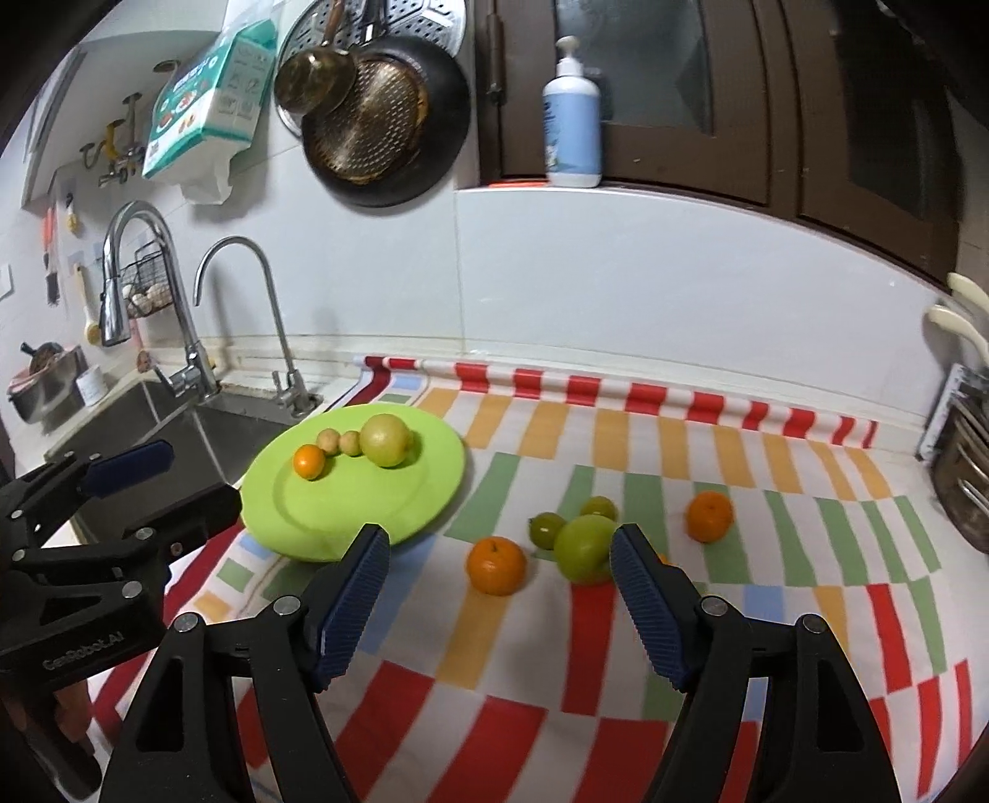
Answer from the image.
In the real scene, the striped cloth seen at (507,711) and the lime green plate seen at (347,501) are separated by 22 centimetres, point to point.
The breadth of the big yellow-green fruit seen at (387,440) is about 5 centimetres.
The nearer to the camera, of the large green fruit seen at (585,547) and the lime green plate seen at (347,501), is the large green fruit.
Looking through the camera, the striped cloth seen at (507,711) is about 17 centimetres away.
